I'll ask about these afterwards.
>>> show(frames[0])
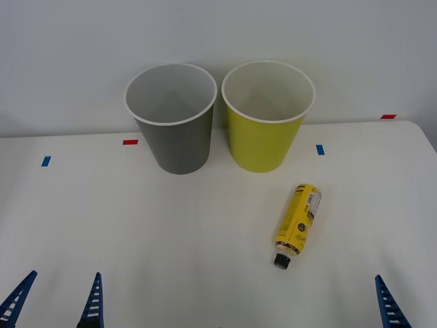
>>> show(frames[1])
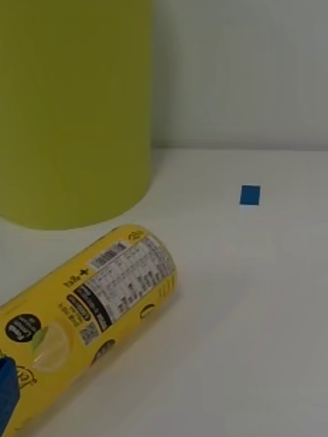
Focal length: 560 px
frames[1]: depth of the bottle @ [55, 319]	13.1 inches
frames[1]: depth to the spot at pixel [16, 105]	17.5 inches
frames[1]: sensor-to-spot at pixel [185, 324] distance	16.0 inches
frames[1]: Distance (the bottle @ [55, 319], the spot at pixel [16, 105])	7.6 inches
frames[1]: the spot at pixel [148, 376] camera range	14.5 inches
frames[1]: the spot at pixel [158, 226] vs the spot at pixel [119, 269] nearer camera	the spot at pixel [119, 269]
